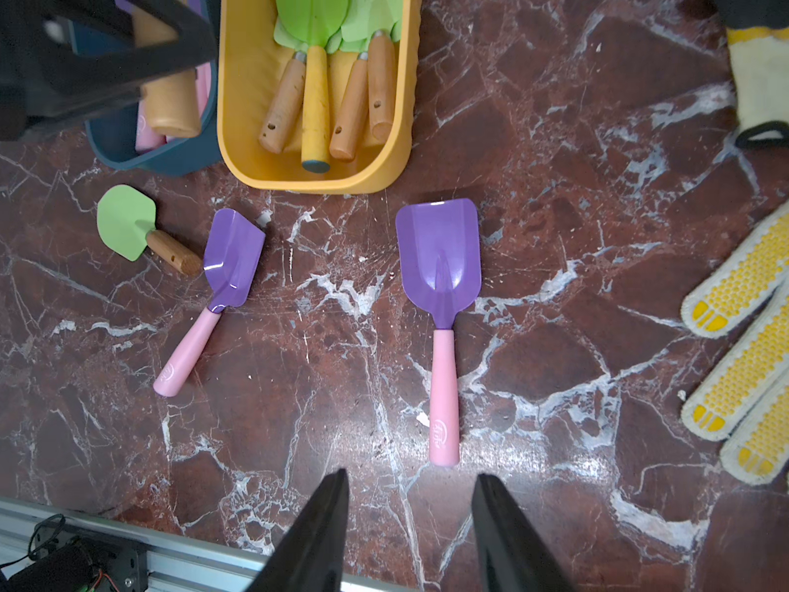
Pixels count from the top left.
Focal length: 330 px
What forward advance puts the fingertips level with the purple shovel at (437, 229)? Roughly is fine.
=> Around 21 centimeters
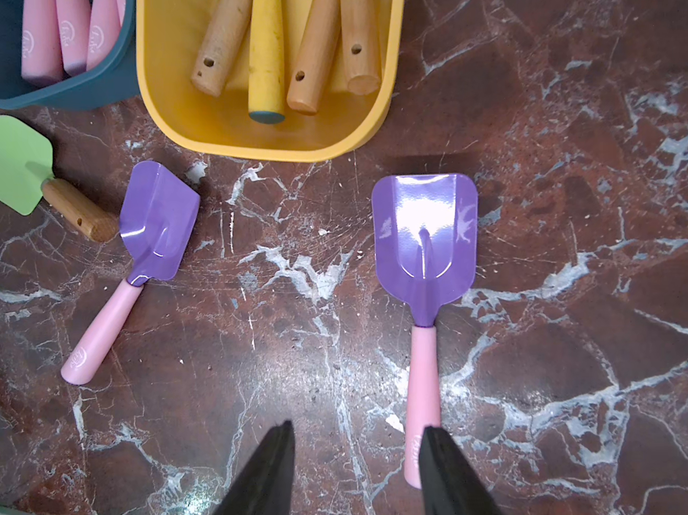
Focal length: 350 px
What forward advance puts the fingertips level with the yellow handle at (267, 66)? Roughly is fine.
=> Around 20 centimeters
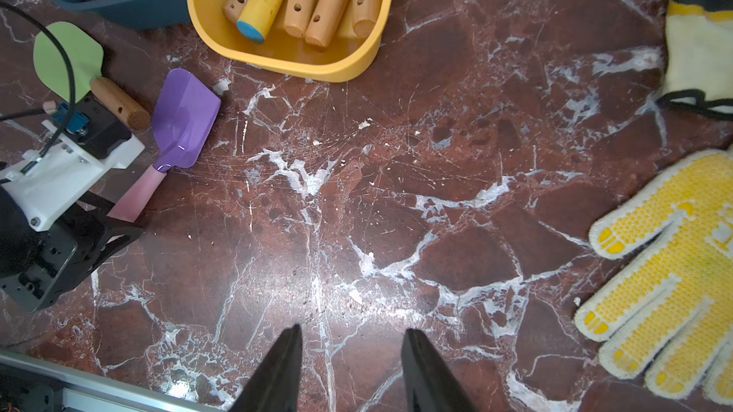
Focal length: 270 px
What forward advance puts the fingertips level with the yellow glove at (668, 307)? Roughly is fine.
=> Around 10 centimeters
